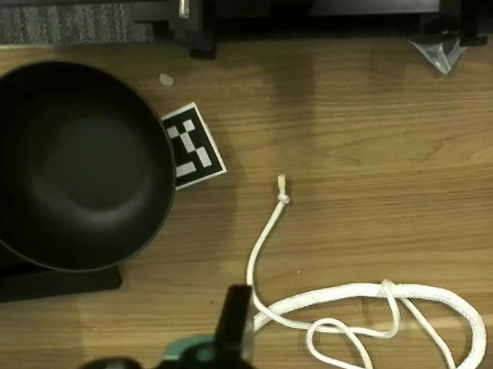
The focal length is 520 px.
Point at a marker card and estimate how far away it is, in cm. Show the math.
Location: (195, 146)
Endpoints: (174, 110), (202, 181)
Size in pixels = √((202 - 174)² + (181 - 110)²) = 76 px
Actual size ≈ 6.6 cm
Distance from the camera = focal length · actual size / size in pixels = 520 · 6.6 / 76 = 45.2 cm
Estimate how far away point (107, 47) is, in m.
0.455
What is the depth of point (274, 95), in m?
0.474
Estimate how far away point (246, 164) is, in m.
0.490
